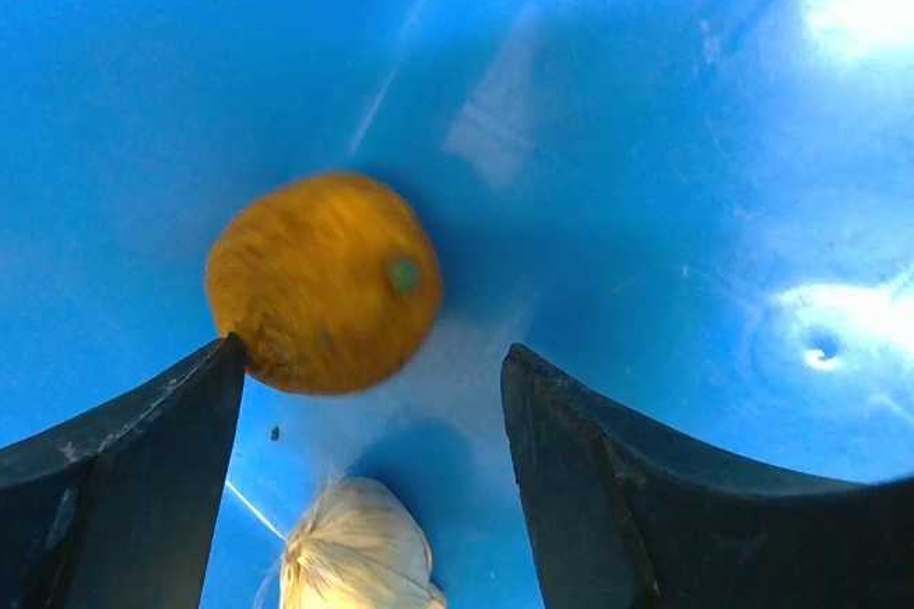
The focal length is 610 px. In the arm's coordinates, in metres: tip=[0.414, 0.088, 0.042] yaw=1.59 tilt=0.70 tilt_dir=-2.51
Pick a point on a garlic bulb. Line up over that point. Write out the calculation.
Garlic bulb: pixel (357, 559)
Spot straight below the gripper: (369, 355)
Error right in the picture ≈ -0.001 m
Error up in the picture ≈ -0.059 m
Picture right, in the arm's axes = (cos(yaw), sin(yaw)) = (cos(1.59), sin(1.59)) = (-0.019, 1.000)
Picture up, in the arm's axes = (-sin(yaw), cos(yaw)) = (-1.000, -0.019)
Move = error right × picture right + error up × picture up = -0.001 × (-0.019, 1.000) + (-0.059) × (-1.000, -0.019) = (0.059, 0.000) m
Goal = tip + move = (0.414, 0.088) + (0.059, 0.000) = (0.473, 0.088) m
Length of the move = √(0.059² + 0.000²) = 0.059 m
Lined up already (within 0.02 m)? 0.059 ≥ 0.02, so no
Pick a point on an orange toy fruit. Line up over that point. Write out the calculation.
Orange toy fruit: pixel (324, 277)
Spot straight below the gripper: (369, 355)
Error right in the picture ≈ -0.007 m
Error up in the picture ≈ 0.022 m
Picture right, in the arm's axes = (cos(yaw), sin(yaw)) = (cos(1.59), sin(1.59)) = (-0.019, 1.000)
Picture up, in the arm's axes = (-sin(yaw), cos(yaw)) = (-1.000, -0.019)
Move = error right × picture right + error up × picture up = -0.007 × (-0.019, 1.000) + 0.022 × (-1.000, -0.019) = (-0.022, -0.007) m
Goal = tip + move = (0.414, 0.088) + (-0.022, -0.007) = (0.392, 0.081) m
Length of the move = √((-0.022)² + (-0.007)²) = 0.023 m
Lined up already (within 0.02 m)? 0.023 ≥ 0.02, so no
